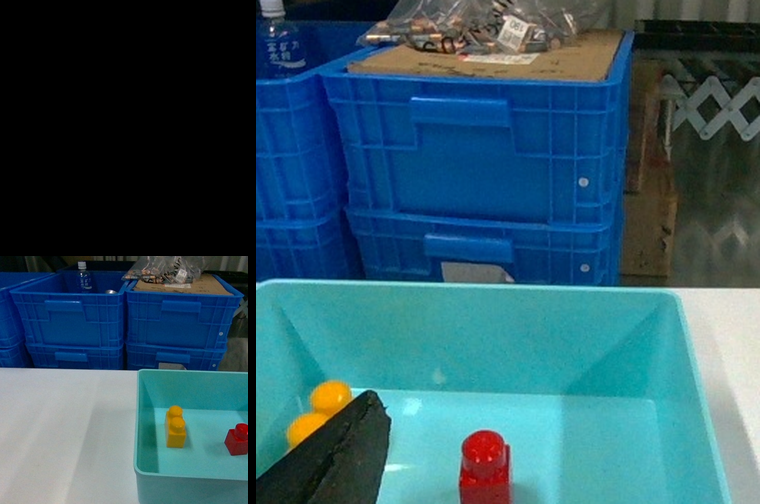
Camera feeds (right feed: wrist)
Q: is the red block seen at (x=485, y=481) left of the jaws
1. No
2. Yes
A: 2
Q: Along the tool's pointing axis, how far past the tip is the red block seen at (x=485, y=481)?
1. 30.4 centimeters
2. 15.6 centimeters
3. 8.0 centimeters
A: 2
